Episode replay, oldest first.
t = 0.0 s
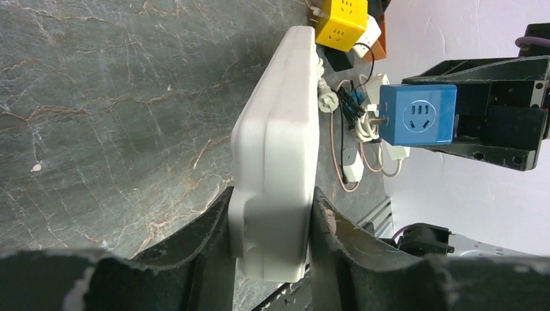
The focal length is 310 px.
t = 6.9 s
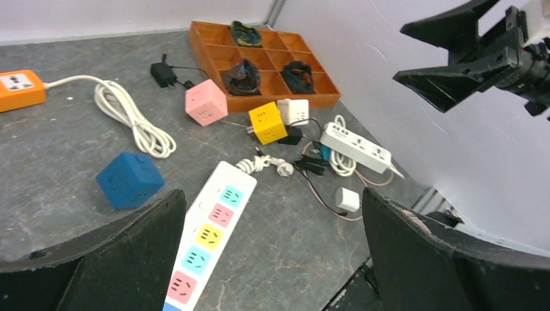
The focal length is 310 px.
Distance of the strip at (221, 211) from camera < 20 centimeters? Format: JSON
{"estimate": false}
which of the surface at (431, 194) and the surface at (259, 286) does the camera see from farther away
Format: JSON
{"estimate": "surface at (431, 194)"}
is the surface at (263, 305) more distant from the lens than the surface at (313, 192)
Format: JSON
{"estimate": false}
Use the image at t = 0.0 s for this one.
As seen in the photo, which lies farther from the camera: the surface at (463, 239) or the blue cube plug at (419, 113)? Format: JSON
{"estimate": "surface at (463, 239)"}
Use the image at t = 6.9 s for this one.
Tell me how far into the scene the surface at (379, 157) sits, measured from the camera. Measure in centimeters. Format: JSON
{"estimate_cm": 66.8}
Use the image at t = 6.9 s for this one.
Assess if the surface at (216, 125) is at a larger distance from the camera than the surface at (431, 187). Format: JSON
{"estimate": false}
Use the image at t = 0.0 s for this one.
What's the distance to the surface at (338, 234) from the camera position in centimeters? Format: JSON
{"estimate_cm": 8.9}
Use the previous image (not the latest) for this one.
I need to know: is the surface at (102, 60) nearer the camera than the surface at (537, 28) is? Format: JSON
{"estimate": true}
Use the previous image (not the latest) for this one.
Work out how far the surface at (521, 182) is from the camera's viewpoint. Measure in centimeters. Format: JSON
{"estimate_cm": 66.3}
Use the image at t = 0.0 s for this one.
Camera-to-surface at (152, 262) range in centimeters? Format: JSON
{"estimate_cm": 6.6}
